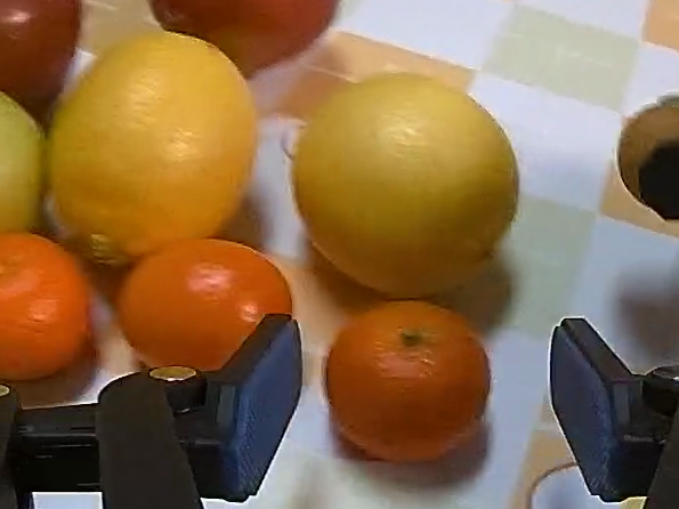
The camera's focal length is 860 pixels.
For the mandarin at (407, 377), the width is 1.4 in.
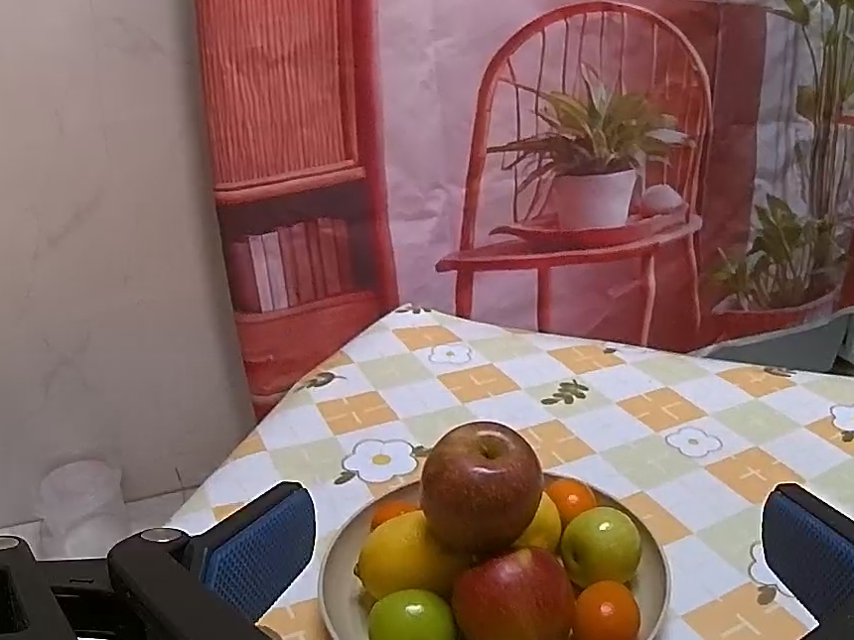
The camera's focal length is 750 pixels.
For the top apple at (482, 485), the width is 2.6 in.
